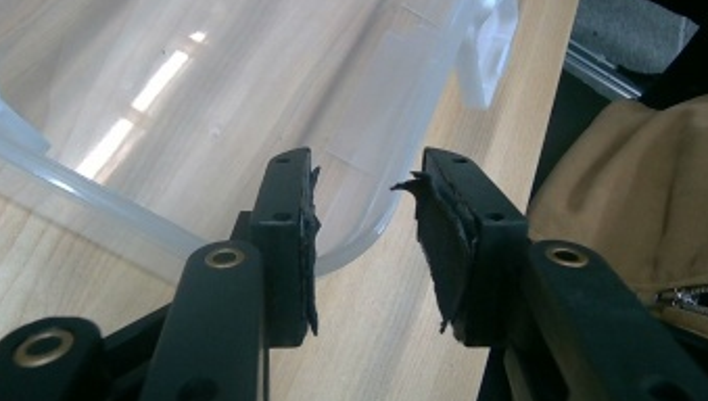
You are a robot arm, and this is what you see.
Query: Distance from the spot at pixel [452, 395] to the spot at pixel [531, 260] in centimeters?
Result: 15.9
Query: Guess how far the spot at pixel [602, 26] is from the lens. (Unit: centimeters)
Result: 131.7
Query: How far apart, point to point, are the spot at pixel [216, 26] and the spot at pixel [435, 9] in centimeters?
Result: 14.2
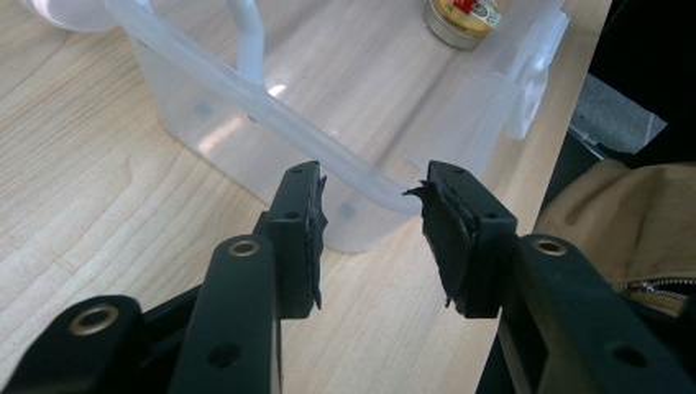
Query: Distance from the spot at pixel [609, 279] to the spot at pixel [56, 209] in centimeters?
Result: 39.7
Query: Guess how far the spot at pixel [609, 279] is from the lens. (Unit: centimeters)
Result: 29.3
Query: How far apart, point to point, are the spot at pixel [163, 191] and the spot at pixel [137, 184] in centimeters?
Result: 1.5
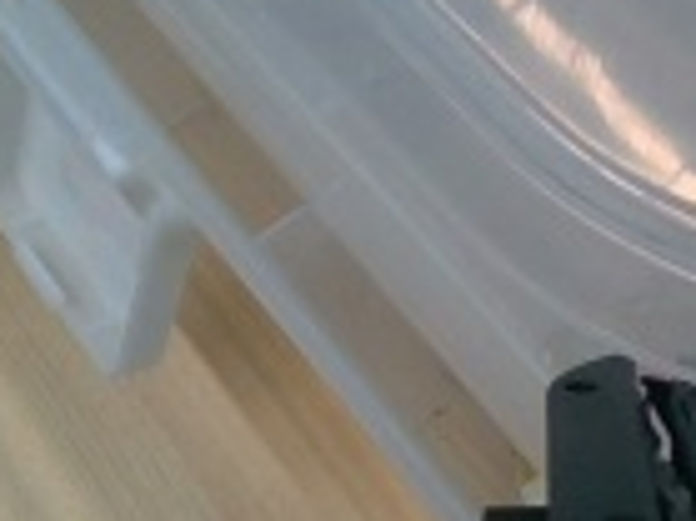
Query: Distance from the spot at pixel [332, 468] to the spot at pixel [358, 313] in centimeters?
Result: 6.9
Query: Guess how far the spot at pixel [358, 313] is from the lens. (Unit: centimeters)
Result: 21.5
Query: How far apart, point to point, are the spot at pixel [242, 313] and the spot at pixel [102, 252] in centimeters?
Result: 6.9
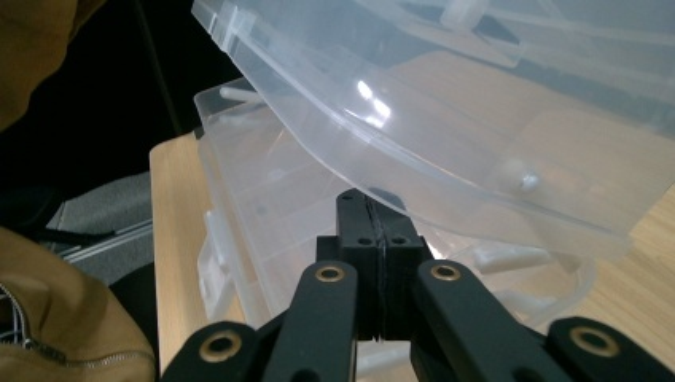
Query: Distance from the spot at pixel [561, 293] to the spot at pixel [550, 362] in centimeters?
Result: 28.5
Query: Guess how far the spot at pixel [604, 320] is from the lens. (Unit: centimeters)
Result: 26.0
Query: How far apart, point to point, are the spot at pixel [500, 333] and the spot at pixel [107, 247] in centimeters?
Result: 159.9
